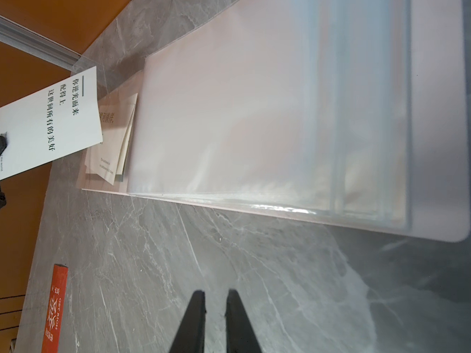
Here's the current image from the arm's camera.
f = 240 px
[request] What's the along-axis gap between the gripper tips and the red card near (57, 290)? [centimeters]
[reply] Roughly 21.4 cm.
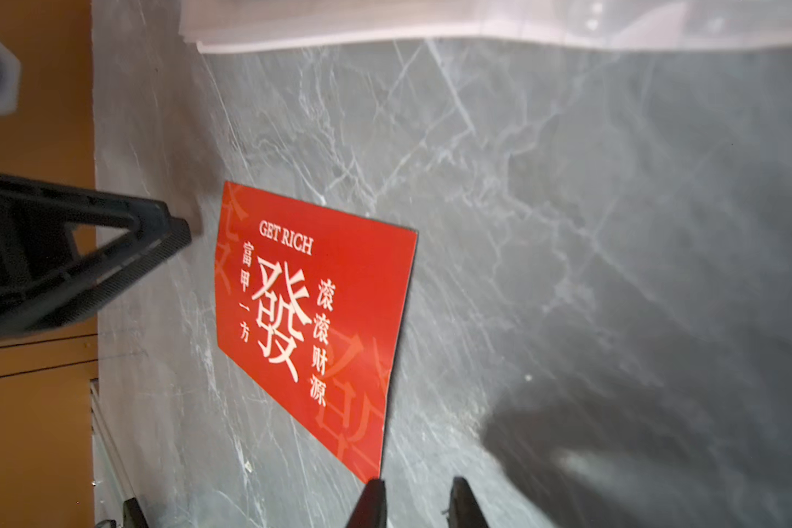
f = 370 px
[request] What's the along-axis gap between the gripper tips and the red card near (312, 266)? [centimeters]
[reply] Roughly 8.0 cm.
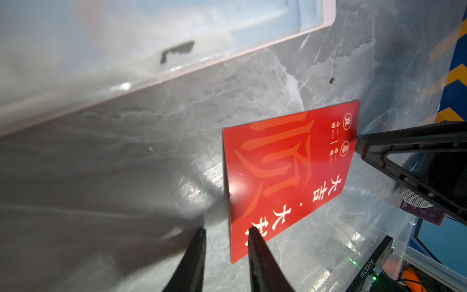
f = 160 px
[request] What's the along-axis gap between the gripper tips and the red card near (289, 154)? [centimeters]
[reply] Roughly 3.9 cm.
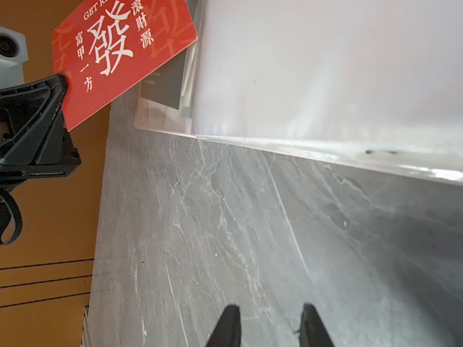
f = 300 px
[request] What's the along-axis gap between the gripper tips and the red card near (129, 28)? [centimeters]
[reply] Roughly 17.7 cm.
